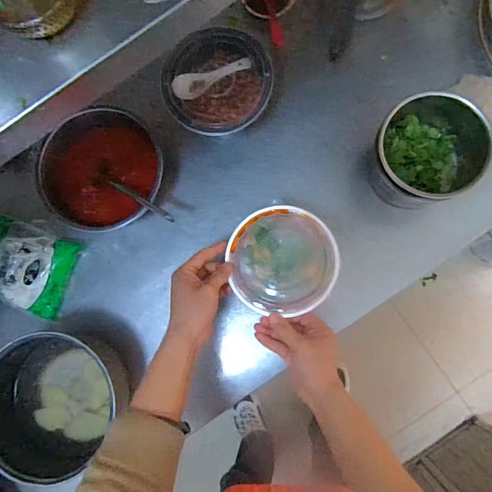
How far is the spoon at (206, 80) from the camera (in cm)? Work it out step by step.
Edge pixels: (171, 88), (251, 66)
Physical size across the view ~ 13.5 cm
Size in pixels = sqrt((251 - 171)**2 + (88 - 66)**2) = 83 px
Focal length ~ 380 px
Depth = focal length * physical size / size in pixels = 380 * 13.5 / 83 = 61.8 cm
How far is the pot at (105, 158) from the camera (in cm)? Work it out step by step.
Edge pixels: (35, 168), (163, 168)
Physical size across the view ~ 21.5 cm
Size in pixels = 163 - 35 = 128 px
Depth = focal length * physical size / size in pixels = 380 * 21.5 / 128 = 63.8 cm
